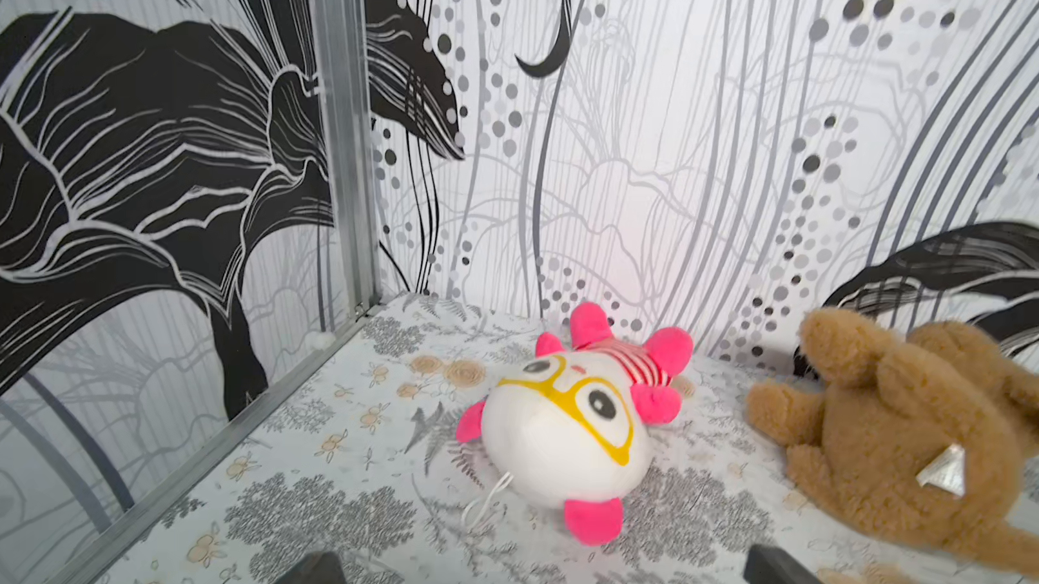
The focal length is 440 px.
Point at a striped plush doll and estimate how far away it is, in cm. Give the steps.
Location: (560, 419)
Endpoints: (508, 376), (652, 446)
Apparent size = sqrt((652 - 508)^2 + (446 - 376)^2) = 160 px
Physical size ≈ 11.1 cm
Depth = focal length * physical size / apparent size = 440 * 11.1 / 160 = 30.5 cm
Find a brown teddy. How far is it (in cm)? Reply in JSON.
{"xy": [934, 392], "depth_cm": 29.2}
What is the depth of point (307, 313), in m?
0.472
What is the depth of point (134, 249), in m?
0.296
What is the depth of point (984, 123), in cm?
37.2
